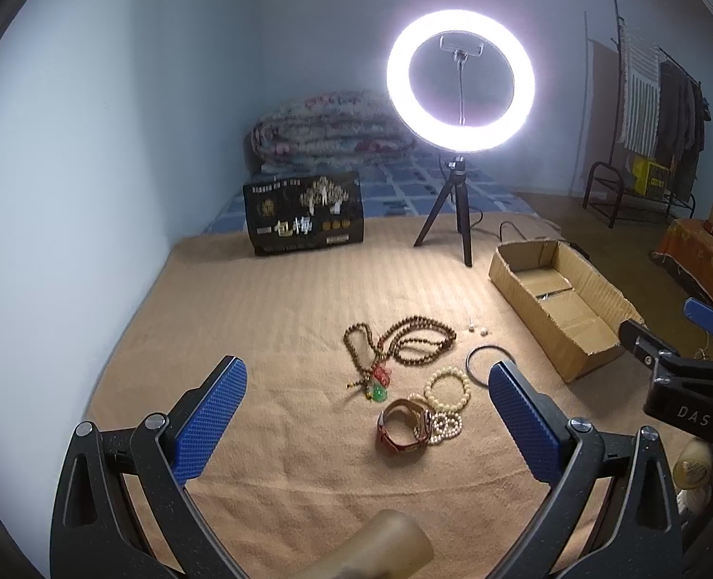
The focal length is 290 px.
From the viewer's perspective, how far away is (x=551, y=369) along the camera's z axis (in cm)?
32.2

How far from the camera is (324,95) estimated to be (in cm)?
105.4

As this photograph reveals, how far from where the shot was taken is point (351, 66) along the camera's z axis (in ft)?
4.09

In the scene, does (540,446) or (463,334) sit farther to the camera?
(463,334)

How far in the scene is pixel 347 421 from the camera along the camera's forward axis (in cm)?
30.3

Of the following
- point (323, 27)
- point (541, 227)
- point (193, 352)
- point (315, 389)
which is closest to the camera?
point (315, 389)

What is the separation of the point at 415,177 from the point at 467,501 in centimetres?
102.4

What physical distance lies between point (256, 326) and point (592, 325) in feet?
1.78

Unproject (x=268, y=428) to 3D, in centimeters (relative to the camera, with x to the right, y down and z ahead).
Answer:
(-10.2, 16.0, 29.7)

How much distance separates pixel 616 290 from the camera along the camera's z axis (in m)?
0.34

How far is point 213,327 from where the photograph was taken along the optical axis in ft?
1.41

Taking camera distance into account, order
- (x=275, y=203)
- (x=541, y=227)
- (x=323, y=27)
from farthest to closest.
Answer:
1. (x=323, y=27)
2. (x=541, y=227)
3. (x=275, y=203)

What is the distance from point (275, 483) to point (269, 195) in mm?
488

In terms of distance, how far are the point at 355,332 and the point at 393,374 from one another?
0.09 metres

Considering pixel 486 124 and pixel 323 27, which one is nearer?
pixel 486 124

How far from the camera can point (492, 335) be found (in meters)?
0.38

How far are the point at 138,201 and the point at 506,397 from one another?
67.9cm

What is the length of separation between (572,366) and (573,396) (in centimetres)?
4.5

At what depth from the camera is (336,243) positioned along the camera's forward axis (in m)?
0.60

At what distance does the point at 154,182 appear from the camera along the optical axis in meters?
0.52

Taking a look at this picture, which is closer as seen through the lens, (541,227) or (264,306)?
(264,306)

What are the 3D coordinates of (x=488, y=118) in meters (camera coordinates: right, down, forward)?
(0.230, -0.297, 0.407)

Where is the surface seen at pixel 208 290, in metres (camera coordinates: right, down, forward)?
(-0.279, 0.005, 0.502)
